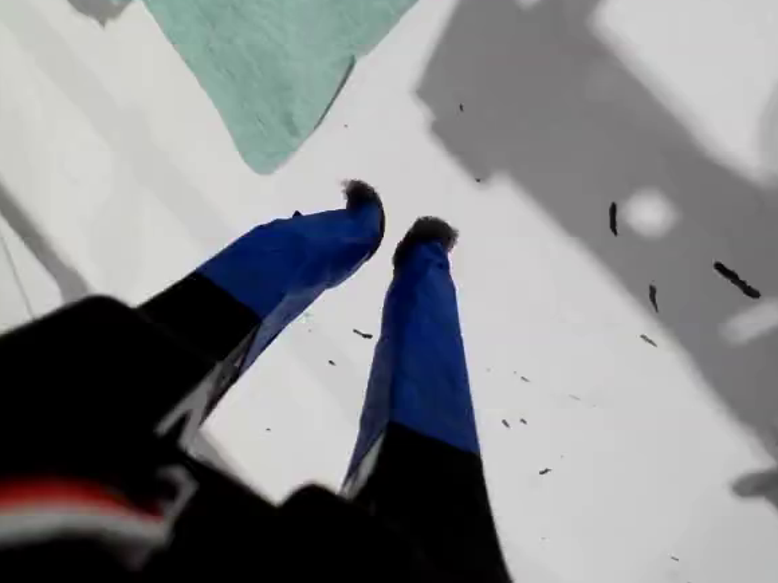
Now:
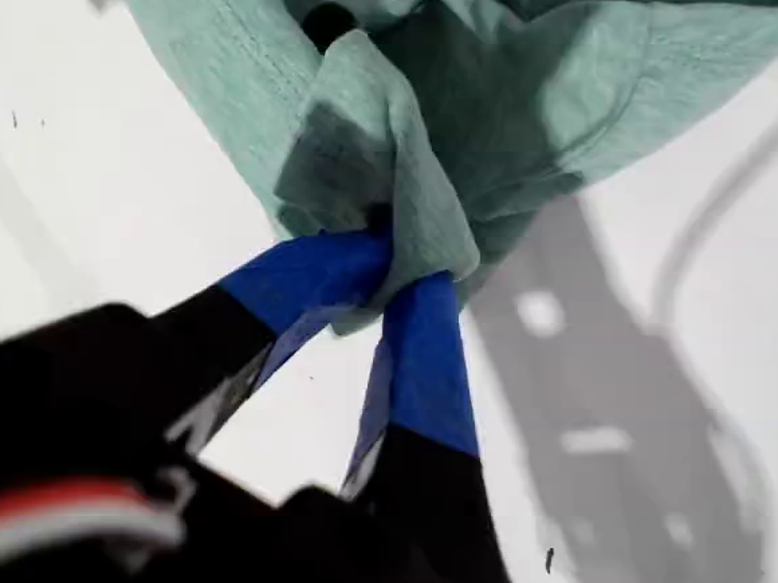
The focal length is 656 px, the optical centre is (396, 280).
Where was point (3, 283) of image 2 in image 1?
[68, 149]
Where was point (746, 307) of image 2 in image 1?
out of view
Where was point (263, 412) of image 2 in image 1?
[303, 184]
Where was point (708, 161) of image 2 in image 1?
out of view
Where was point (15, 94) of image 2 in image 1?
out of view
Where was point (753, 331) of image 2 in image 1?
out of view
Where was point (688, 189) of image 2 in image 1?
out of view
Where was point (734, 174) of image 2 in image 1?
out of view
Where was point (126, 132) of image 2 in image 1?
out of view
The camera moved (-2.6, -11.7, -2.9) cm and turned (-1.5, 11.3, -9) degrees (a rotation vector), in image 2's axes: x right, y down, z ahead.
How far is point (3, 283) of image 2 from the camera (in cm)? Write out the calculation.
Match in image 1: (68, 149)
Lens distortion: small
With the camera's turn undone = (68, 149) rotated by (1.5, -11.3, 9) degrees = (-86, 45)
Shift in y = 45 - 283 = -238 px
Pixels from centre = 45 - 280 = -235 px
Depth = (focal length * move down - pixels from centre * move ahead) / shift = (656 * (-11.7) - (-235) * (-2.9)) / (-238) = (-7675.2 - 681.5) / (-238) = -8356.7 / (-238) = 35.1 cm
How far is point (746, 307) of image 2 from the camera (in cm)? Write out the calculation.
Match in image 1: out of view, so can't triangulate
Depth: about 18.4 cm
